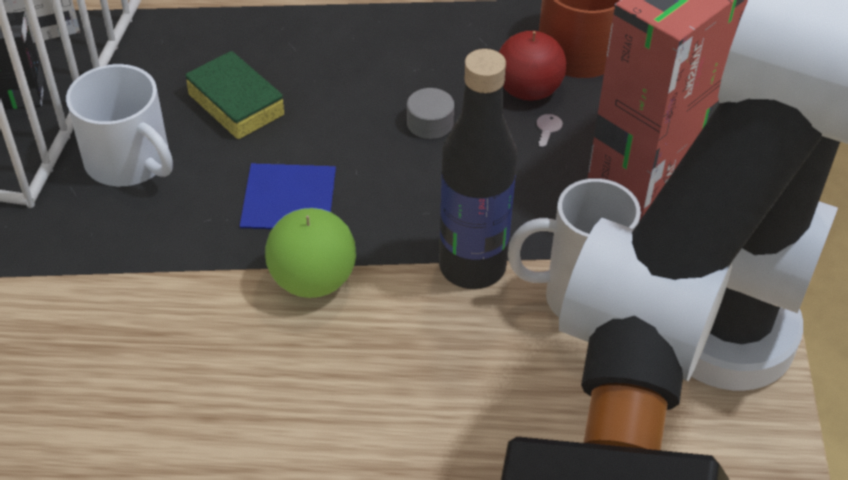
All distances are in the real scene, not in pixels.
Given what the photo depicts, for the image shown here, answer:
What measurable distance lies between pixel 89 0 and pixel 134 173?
289 mm

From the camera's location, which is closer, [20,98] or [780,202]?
[780,202]

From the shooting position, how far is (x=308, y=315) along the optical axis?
1063 mm

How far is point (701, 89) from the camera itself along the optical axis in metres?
1.050

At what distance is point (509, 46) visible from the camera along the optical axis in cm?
121.2

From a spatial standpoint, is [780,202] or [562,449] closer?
[562,449]

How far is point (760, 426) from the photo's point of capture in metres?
0.994

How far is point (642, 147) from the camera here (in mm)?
1062

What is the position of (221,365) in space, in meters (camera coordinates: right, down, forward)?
(-0.167, 0.103, 1.027)

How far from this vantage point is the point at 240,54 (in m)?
1.286

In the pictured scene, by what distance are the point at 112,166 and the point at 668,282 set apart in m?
0.557

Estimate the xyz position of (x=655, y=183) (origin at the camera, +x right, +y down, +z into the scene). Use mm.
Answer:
(202, -49, 1092)

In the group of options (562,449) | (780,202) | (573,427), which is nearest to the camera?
(562,449)

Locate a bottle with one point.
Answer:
(478, 180)

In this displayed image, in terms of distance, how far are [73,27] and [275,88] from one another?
247 millimetres

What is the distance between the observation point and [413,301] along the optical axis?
42.30 inches

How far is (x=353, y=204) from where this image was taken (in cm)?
114.8

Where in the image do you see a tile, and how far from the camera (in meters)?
[285, 192], 1.154 meters

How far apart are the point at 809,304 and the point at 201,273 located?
1.082 meters
